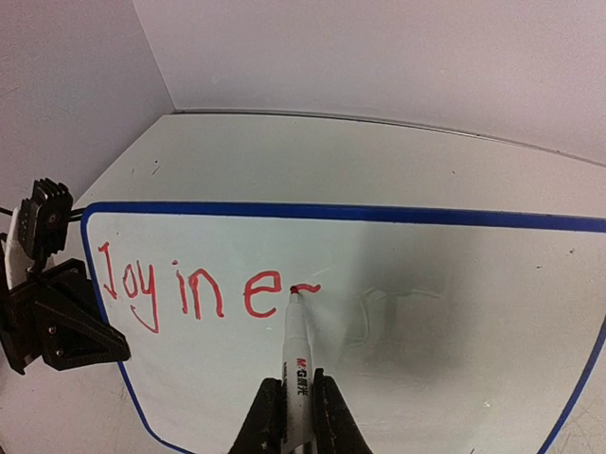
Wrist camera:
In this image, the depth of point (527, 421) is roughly 12.7 centimeters.
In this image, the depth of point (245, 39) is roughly 54.3 centimeters.
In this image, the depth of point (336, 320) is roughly 14.0 centimeters.
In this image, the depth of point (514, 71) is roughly 37.7 centimeters.
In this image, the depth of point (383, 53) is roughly 46.3 centimeters.
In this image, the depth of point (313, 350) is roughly 14.8 centimeters.
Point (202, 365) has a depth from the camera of 17.6 centimeters.
